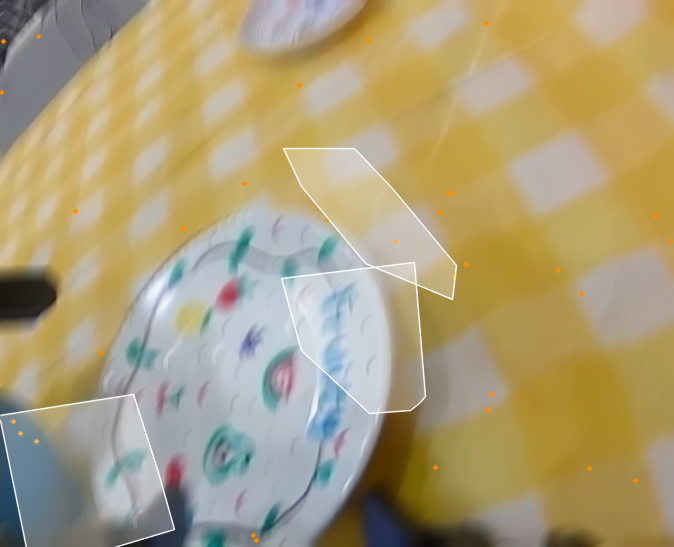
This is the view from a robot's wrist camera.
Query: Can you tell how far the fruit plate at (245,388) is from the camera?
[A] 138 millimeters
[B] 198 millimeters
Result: [B]
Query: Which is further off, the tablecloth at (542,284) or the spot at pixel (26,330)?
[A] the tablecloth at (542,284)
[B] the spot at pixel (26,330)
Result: [B]
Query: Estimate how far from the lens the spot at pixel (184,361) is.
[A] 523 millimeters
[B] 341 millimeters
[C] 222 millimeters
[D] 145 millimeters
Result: [C]
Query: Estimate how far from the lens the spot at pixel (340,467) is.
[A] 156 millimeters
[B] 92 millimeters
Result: [A]
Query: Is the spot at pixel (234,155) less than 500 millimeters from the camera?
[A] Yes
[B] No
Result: [A]
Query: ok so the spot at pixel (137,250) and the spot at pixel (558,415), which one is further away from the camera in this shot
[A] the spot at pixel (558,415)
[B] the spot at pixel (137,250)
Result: [B]
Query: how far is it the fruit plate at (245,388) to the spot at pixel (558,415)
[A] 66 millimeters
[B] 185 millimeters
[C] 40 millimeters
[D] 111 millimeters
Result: [D]
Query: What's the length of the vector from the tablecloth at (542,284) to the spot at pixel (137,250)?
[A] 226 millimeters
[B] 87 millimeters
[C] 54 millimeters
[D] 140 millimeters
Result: [A]
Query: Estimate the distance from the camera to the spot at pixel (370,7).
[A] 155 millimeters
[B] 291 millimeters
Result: [B]
